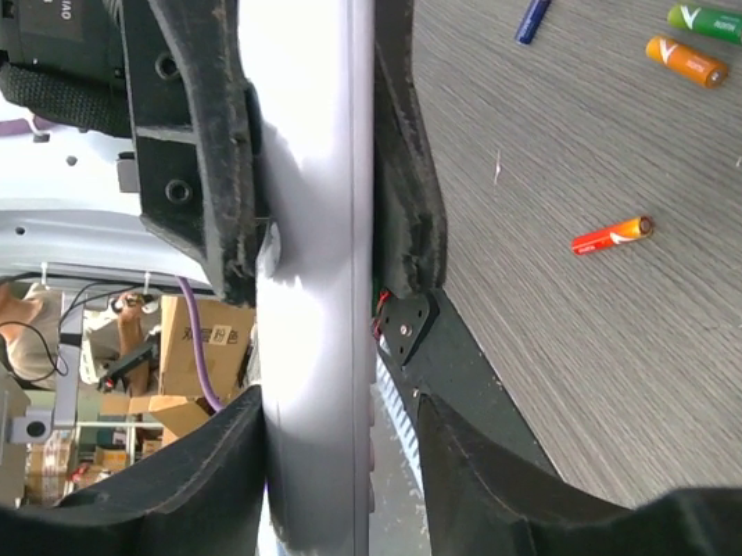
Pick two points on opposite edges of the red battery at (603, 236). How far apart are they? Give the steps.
Physical size ≈ 4.2 cm
Opposite edges: (572, 245), (653, 224)
Size in the image = √((653 - 572)² + (245 - 224)²) = 84 px
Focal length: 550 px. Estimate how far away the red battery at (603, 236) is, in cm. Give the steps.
Depth = focal length × physical size / size in the image = 550 × 4.2 / 84 = 27.5 cm
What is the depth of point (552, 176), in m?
0.325
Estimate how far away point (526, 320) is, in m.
0.338
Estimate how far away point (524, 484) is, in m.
0.082
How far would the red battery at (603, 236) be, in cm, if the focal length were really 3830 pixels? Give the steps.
Depth = focal length × physical size / size in the image = 3830 × 4.2 / 84 = 191.5 cm
